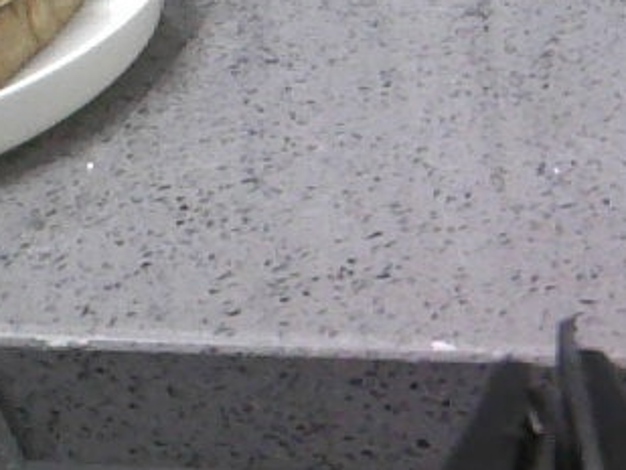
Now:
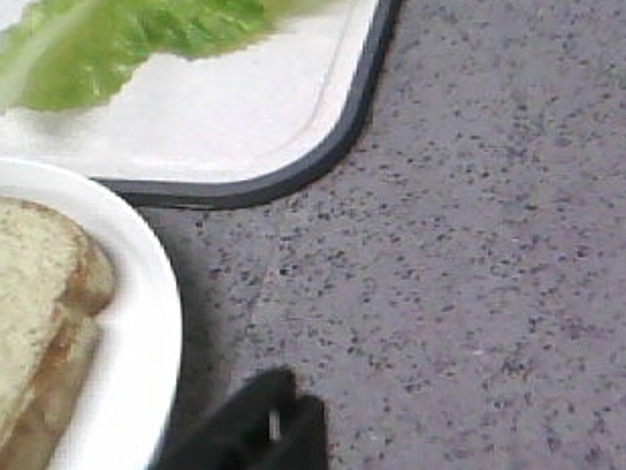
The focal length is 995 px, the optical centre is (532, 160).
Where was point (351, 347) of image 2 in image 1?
[320, 6]
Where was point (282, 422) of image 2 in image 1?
on the gripper
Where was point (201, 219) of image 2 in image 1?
out of view
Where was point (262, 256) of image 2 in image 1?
out of view
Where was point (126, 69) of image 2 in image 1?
out of view
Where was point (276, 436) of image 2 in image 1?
on the gripper
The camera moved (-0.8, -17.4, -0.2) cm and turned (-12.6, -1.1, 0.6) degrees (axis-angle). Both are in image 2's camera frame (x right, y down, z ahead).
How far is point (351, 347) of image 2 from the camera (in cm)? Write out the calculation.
Same point in image 1: (320, 6)
Lens distortion: small
Corrected for the turn = (320, 6) rotated by (12.6, 1.1, -0.6) degrees = (325, -226)
Disparity in y = -226 - 347 = -573 px
Pixels from centre = -226 - 160 = -386 px
Depth = (focal length · move down - pixels from centre · move ahead) / disparity = (995 · (-17.4) - (-386) · (-0.2)) / (-573) = (-17313 - 77.2) / (-573) = -17390.2 / (-573) = 30.3 cm
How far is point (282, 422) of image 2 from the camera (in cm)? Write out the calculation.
Same point in image 1: it moves with the camera, so can't triangulate
Estimated depth ≈ 10.1 cm
